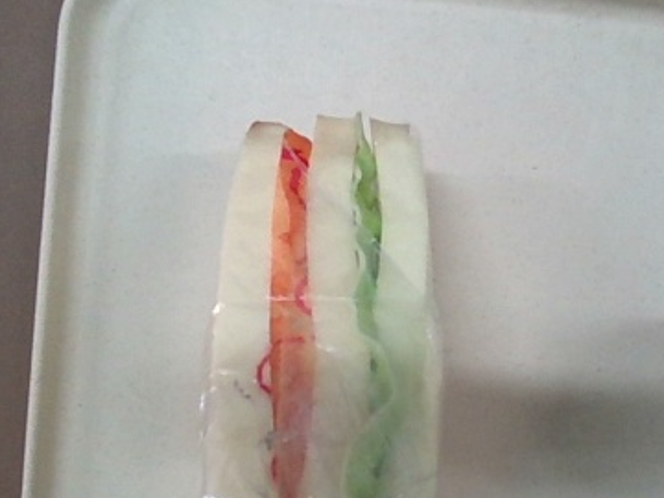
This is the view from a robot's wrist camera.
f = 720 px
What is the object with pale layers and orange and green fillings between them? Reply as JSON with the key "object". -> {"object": "sandwich"}
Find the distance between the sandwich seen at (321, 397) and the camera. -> 140 mm
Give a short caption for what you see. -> Sandwich on a pale tray
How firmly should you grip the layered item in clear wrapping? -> Gently, so it isn't squashed
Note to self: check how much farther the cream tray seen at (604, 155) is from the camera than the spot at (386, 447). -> 92 mm
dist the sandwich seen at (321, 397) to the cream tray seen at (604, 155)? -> 141 mm
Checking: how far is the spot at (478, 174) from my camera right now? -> 233 mm
